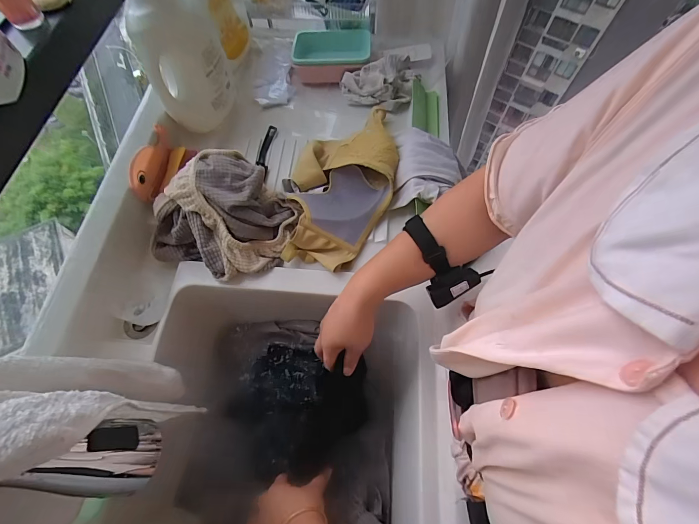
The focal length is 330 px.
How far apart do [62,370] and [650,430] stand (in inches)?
17.84

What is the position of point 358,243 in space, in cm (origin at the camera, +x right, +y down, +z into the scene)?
(1.6, -3.3, 59.1)

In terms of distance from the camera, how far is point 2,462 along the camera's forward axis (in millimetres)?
167

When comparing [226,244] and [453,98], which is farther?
[453,98]

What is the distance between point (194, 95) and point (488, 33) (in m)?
0.682

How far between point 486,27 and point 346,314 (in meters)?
0.757

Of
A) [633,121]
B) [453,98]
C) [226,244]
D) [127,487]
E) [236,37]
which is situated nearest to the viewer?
[633,121]

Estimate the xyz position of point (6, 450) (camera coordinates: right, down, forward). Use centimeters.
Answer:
(-17.5, 9.6, 17.0)

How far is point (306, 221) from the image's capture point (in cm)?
57.4

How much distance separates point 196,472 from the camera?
0.584 m

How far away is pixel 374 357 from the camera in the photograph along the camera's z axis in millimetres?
628

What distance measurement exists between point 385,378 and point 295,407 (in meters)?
0.173

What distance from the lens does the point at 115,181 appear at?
56.3cm

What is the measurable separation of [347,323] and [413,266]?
117 millimetres

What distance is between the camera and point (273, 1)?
31.55 inches

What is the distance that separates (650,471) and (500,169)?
0.297 metres

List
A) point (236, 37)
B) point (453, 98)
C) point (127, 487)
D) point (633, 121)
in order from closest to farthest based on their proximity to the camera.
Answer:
point (633, 121) < point (127, 487) < point (236, 37) < point (453, 98)

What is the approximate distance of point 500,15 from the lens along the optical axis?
764 millimetres

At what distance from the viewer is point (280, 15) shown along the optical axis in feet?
2.665

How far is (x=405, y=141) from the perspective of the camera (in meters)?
0.624

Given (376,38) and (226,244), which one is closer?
(226,244)

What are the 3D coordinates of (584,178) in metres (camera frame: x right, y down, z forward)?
(0.167, -0.059, 0.237)

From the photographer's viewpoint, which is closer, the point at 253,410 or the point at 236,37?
the point at 253,410
